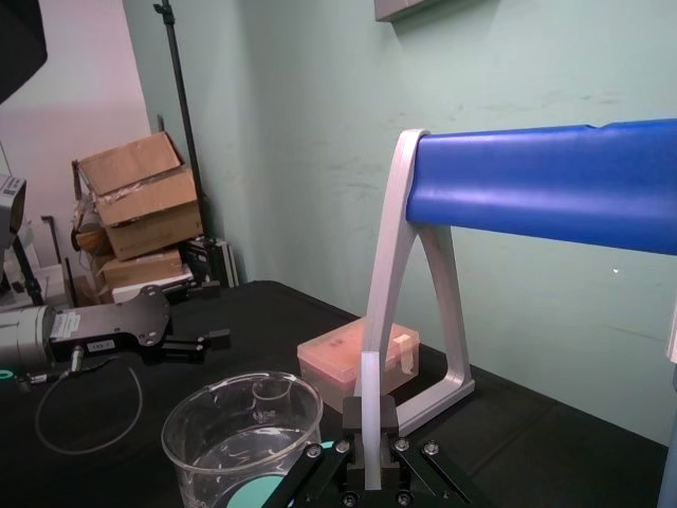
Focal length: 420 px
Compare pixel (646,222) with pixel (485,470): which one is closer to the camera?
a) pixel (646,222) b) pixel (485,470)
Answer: a)
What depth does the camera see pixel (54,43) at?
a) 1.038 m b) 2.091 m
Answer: b)
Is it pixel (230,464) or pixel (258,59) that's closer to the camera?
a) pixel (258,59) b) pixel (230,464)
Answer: b)
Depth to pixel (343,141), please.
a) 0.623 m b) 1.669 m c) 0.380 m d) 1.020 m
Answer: d)
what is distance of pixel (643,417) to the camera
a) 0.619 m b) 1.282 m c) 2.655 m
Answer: a)
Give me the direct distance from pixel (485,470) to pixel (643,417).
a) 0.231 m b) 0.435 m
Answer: b)
